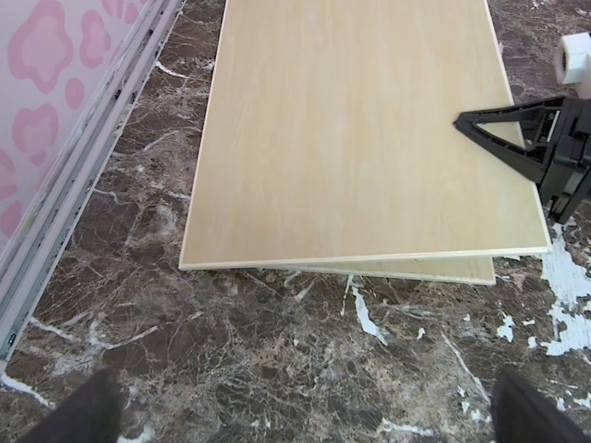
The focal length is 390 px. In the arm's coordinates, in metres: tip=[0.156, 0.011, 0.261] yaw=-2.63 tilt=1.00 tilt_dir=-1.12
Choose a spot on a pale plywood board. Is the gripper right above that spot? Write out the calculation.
Pale plywood board: pixel (342, 171)
Where the gripper would land: (276, 403)
Gap right in the image ~ 0.050 m
Gap up in the image ~ 0.166 m
Image right, in the arm's axes = (cos(yaw), sin(yaw)) = (cos(-2.63), sin(-2.63)) = (-0.872, -0.490)
Image up, in the arm's axes = (-sin(yaw), cos(yaw)) = (0.490, -0.872)
Move = gap right * image right + gap up * image up = 0.050 * (-0.872, -0.490) + 0.166 * (0.490, -0.872) = (0.038, -0.169) m
New position = tip + move = (0.156, 0.011) + (0.038, -0.169) = (0.194, -0.158) m
Length of the move = sqrt(0.038**2 + (-0.169)**2) = 0.173 m
Lined up (within 0.02 m)? 0.173 >= 0.02, so no
